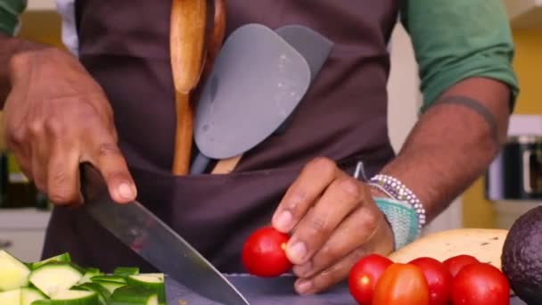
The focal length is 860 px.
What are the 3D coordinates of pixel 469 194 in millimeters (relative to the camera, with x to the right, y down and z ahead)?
(572, 122, 2482)

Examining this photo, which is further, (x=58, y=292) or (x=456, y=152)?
(x=456, y=152)

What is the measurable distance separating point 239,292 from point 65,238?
0.37m

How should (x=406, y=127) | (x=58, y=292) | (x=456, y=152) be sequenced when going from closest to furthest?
(x=58, y=292)
(x=456, y=152)
(x=406, y=127)

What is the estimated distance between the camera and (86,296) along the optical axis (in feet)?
1.93

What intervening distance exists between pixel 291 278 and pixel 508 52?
1.44ft

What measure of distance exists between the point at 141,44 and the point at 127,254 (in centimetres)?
24

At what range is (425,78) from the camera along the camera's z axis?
1128 millimetres

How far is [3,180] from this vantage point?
242 centimetres

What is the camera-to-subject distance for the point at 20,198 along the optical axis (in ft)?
8.00

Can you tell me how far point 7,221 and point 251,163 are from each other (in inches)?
57.7

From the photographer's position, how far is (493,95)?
1062mm

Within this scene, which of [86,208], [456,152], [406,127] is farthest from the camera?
[406,127]

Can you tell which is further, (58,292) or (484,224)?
(484,224)

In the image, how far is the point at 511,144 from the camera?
2266 mm

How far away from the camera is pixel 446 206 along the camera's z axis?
1.00 meters

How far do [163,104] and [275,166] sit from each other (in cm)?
15

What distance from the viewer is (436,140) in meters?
1.01

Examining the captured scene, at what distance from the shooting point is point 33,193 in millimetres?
2439

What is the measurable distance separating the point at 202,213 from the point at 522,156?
151 centimetres

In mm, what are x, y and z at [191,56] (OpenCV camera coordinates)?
(-81, -98, 876)

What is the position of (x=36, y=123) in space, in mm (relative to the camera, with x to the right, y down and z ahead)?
(-219, -27, 807)

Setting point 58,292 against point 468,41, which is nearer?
point 58,292
